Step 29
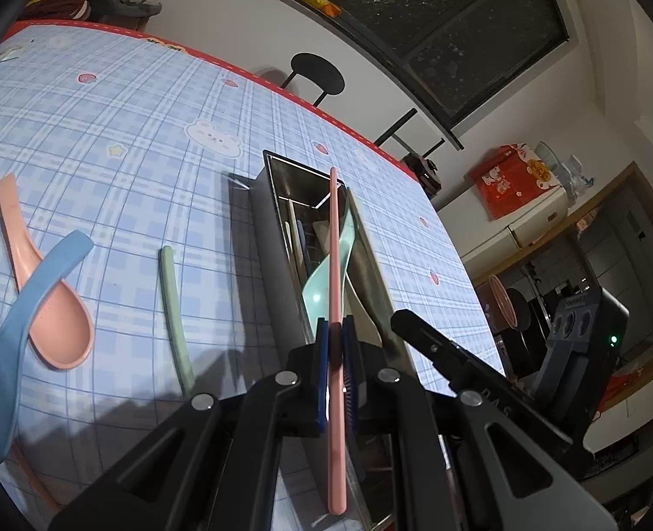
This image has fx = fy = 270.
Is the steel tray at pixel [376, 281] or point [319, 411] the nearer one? Looks like point [319, 411].
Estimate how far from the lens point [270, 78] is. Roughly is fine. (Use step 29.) Estimated at 97 centimetres.
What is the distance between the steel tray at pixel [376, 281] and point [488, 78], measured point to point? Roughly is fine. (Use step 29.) Approximately 188 centimetres.
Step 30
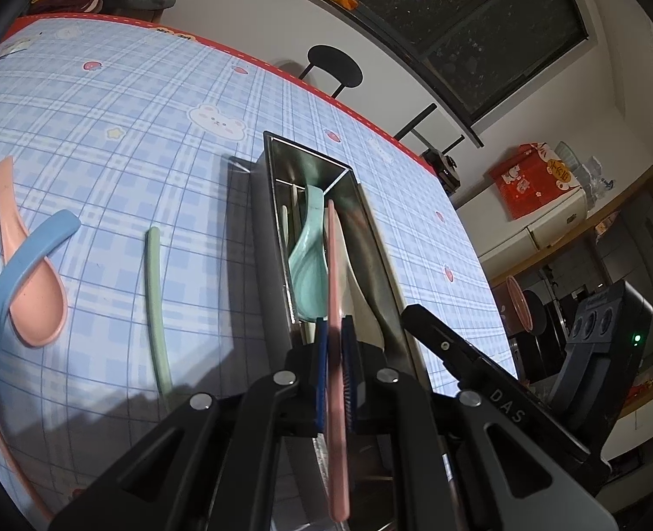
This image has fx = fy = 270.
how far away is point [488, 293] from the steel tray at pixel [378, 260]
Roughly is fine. 41 centimetres
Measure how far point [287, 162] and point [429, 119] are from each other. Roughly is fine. approx 143 centimetres
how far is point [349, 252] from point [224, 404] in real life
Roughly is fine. They're about 17 centimetres apart.
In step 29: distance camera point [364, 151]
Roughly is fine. Depth: 52 centimetres.
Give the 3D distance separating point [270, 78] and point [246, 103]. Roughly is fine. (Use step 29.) Just about 91 centimetres.
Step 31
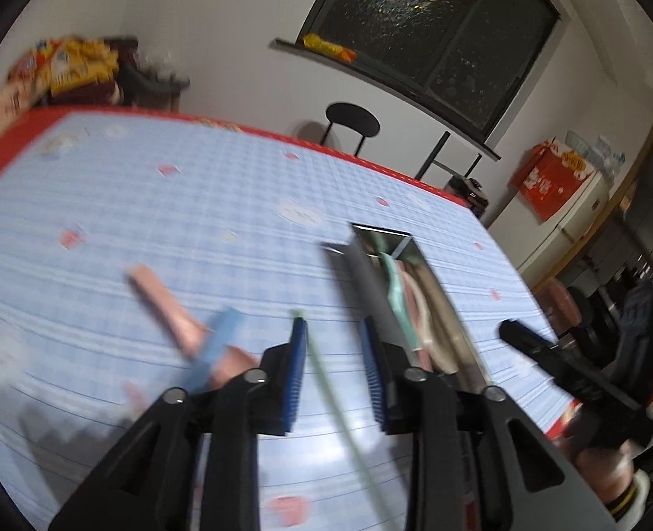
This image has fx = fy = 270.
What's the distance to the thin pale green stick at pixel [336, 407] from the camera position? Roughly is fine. Estimated at 19 centimetres.
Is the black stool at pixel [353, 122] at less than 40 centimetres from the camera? No.
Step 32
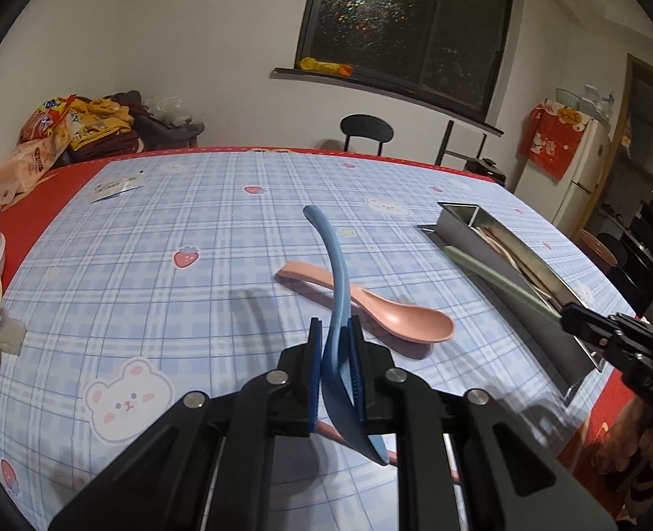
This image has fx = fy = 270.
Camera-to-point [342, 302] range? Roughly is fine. Looks like 12 centimetres.
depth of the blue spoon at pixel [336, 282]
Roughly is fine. I'd say 13 centimetres.
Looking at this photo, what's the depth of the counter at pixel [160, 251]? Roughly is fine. Estimated at 22 centimetres.
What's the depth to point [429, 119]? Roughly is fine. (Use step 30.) I'd estimate 128 centimetres.
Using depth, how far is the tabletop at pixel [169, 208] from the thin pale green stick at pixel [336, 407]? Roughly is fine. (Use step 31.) 26 centimetres or so.
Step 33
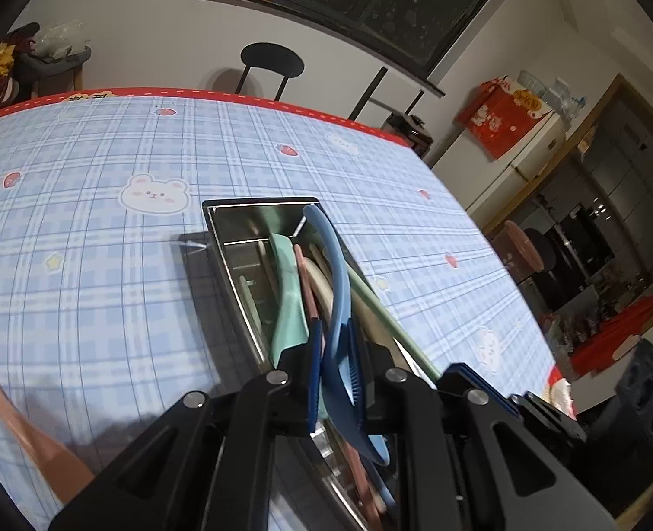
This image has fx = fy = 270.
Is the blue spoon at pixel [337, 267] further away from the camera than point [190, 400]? Yes.
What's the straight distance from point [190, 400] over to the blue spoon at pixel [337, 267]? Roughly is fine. They're about 9 centimetres apart.
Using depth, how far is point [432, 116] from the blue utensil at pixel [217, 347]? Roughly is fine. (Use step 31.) Somewhere around 152 centimetres.
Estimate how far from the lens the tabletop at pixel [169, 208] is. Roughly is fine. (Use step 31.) It's about 25 centimetres away.
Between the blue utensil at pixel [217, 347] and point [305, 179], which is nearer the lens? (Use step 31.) Going with the blue utensil at pixel [217, 347].
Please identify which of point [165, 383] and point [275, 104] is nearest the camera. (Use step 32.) It looks like point [165, 383] is nearer.
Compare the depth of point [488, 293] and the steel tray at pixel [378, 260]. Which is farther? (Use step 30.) The more distant is point [488, 293].
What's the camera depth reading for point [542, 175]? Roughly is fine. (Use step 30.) I'd estimate 125 centimetres.
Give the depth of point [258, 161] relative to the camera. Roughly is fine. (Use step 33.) About 28 centimetres.
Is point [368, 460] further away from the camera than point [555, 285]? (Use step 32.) No.
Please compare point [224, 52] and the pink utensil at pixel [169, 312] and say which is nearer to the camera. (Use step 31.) The pink utensil at pixel [169, 312] is closest.
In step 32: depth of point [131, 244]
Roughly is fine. It's about 22 centimetres away.
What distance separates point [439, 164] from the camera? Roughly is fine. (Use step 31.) It's about 146 centimetres away.
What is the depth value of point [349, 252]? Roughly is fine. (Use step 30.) 23 centimetres from the camera.
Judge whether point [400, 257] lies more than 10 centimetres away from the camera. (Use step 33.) Yes.
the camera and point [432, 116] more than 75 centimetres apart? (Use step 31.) Yes.
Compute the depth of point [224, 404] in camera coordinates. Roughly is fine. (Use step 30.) Maybe 7 centimetres.
